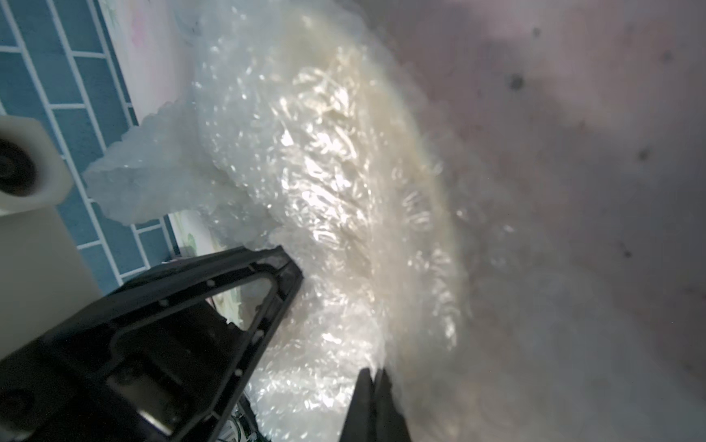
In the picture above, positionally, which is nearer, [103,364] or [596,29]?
[596,29]

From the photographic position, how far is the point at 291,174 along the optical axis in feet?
0.263

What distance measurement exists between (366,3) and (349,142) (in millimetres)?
32

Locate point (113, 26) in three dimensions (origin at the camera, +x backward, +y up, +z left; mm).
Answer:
(-351, 228, 300)

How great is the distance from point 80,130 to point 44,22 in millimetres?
125

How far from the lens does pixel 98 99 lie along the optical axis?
16.36 inches

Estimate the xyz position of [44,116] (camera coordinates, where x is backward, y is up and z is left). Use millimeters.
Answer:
(-388, 134, 421)

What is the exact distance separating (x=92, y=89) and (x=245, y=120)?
1.642 feet

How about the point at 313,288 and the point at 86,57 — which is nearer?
the point at 313,288

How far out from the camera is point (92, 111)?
0.415m

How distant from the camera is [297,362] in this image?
125mm

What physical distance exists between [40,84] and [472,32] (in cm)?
56.2

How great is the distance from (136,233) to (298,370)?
0.504 metres

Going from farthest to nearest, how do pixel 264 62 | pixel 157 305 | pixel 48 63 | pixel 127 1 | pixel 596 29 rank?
pixel 48 63 > pixel 127 1 > pixel 157 305 > pixel 264 62 > pixel 596 29

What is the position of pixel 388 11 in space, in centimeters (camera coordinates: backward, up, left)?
(-6.6, 4.8, -0.9)

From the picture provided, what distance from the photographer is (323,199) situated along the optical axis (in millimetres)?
78

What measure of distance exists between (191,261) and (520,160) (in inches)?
4.30

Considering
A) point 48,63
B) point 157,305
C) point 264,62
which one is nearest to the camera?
point 264,62

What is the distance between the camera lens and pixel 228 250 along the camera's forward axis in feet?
0.360

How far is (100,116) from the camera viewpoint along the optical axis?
0.422m

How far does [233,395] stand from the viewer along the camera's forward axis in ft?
0.356

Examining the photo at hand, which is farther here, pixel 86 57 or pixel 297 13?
pixel 86 57

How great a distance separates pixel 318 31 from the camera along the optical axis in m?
0.063
